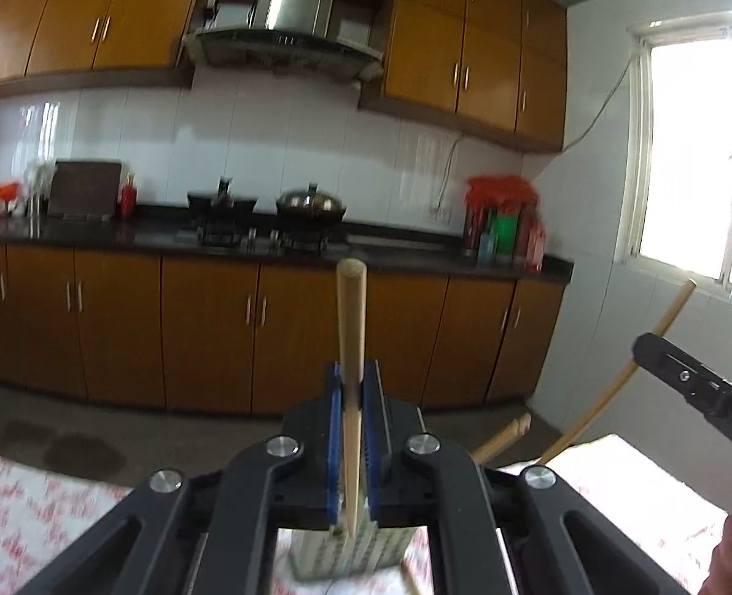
Behind the spot at x=225, y=196, at a greater camera distance, sits the spot at x=465, y=441, by 28 cm.
Behind the spot at x=105, y=105, at a greater camera distance, sits the spot at x=576, y=151, by 33 cm.
From the look of it, the spot at x=578, y=143 is 175 cm from the camera.
The range from the camera to the spot at x=606, y=206 is 160 cm.
Looking through the camera, the spot at x=454, y=56 is about 154 cm away.
